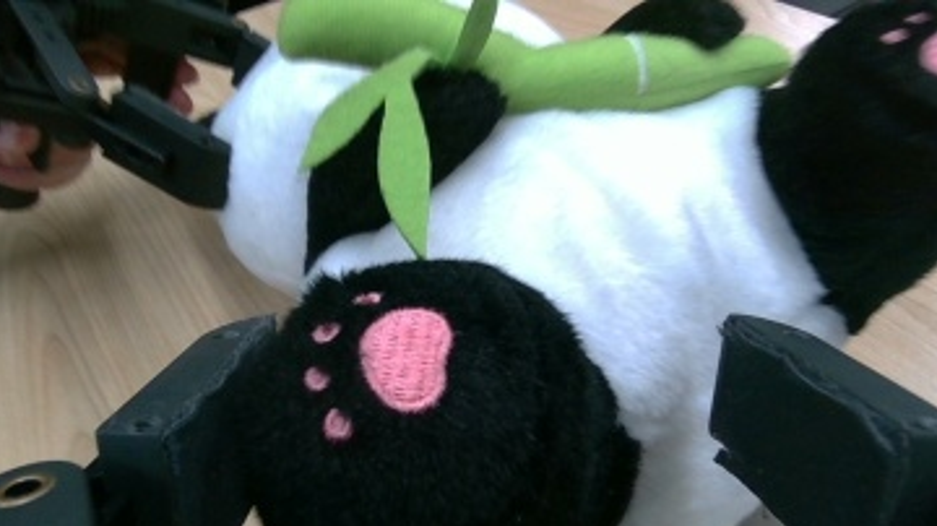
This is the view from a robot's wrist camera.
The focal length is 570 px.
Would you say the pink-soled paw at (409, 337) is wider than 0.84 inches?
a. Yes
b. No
b. No
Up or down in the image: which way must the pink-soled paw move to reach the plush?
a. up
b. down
a. up
